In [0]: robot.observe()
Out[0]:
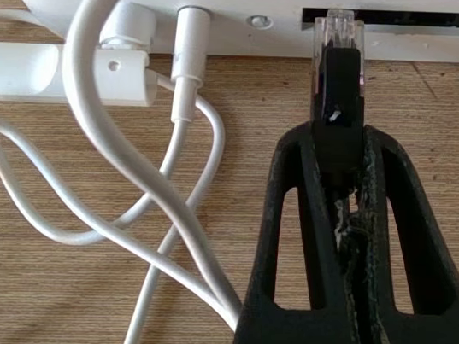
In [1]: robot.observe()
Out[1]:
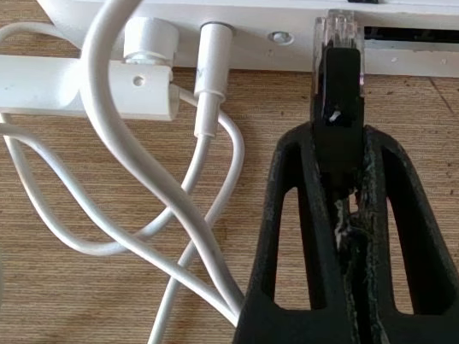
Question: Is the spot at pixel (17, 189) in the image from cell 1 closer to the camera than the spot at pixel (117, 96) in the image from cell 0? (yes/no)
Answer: no

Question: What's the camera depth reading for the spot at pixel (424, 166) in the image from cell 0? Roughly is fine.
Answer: 6 inches

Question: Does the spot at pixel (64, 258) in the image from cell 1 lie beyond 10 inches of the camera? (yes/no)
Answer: no

